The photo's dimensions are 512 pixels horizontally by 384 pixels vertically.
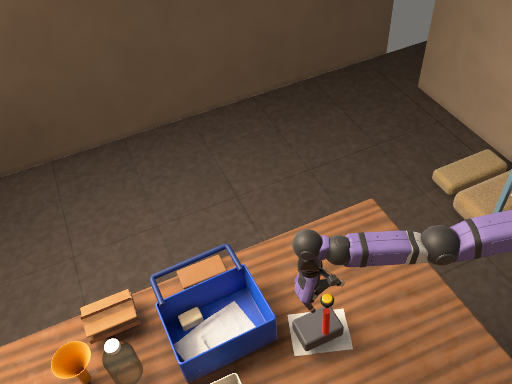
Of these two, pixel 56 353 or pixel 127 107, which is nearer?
pixel 56 353

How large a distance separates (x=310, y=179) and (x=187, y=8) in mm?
1307

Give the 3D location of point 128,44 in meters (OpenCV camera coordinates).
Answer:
(-0.789, -0.913, 3.030)

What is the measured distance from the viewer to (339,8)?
350.8cm

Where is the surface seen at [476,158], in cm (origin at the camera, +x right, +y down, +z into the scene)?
(133.1, -20.2, 295.8)

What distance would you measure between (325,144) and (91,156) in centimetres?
159.2

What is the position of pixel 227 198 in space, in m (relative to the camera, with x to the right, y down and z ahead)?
(-0.174, 0.040, 2.991)

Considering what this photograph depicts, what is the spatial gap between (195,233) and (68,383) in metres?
1.424

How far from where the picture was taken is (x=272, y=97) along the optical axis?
3675 mm

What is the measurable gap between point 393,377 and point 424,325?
20.1cm

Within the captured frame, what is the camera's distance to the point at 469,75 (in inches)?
122.63

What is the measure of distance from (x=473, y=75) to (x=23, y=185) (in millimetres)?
2968

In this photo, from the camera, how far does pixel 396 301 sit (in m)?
1.562

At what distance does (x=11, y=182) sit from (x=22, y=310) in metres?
1.038

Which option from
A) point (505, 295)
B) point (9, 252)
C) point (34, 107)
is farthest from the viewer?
point (34, 107)

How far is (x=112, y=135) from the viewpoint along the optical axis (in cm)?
341.2

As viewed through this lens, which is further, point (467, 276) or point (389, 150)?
point (389, 150)

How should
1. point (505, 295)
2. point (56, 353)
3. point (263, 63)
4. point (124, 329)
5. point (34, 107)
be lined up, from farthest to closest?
point (263, 63) > point (34, 107) > point (505, 295) > point (124, 329) > point (56, 353)

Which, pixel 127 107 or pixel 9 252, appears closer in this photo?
pixel 9 252

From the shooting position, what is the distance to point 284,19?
3378 millimetres

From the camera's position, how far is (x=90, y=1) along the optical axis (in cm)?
277.3

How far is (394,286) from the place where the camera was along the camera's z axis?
1600 millimetres

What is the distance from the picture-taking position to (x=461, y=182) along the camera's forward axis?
2838 mm
